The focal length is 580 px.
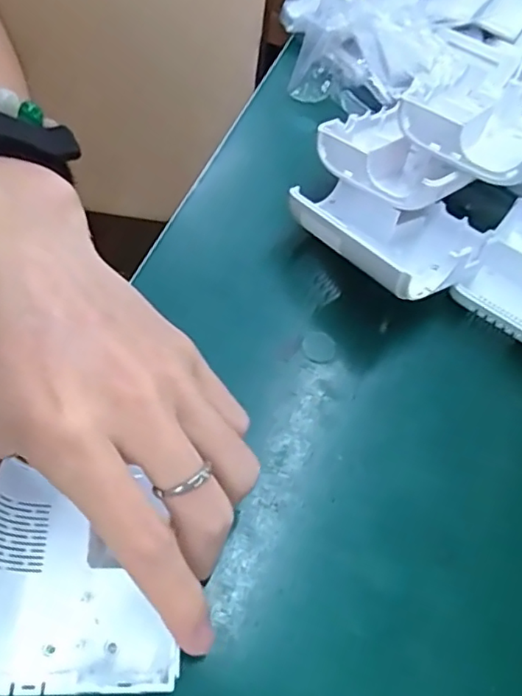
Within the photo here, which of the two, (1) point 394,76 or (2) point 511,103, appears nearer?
(2) point 511,103

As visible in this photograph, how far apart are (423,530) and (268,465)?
6.9cm

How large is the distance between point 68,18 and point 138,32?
0.045 metres

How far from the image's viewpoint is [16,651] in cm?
18.6

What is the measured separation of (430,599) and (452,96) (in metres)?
0.249

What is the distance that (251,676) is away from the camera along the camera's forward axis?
0.203m

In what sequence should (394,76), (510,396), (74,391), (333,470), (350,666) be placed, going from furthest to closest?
(394,76), (510,396), (333,470), (350,666), (74,391)

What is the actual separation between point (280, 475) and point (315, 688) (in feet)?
0.262

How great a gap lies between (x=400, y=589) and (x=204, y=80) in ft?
1.138

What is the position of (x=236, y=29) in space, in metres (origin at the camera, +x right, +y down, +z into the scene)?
(-0.017, -0.201, 0.387)

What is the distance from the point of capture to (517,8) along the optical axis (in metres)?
0.364

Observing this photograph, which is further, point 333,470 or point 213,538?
point 333,470

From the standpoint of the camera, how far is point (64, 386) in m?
0.167

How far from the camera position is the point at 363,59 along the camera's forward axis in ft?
1.178

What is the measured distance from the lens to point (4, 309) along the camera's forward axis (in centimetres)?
17.8

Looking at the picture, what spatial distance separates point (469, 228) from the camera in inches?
11.47

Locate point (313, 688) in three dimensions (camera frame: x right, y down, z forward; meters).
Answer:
(0.019, 0.124, 0.203)

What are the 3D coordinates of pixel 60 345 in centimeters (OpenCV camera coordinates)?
(-6.2, 0.0, 17.5)

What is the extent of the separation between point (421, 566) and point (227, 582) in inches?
3.06

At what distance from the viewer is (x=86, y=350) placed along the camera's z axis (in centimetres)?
17.8

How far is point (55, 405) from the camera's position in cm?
16.3

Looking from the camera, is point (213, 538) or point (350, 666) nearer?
point (213, 538)

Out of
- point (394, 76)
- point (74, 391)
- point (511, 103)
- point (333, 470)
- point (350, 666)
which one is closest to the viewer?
point (74, 391)
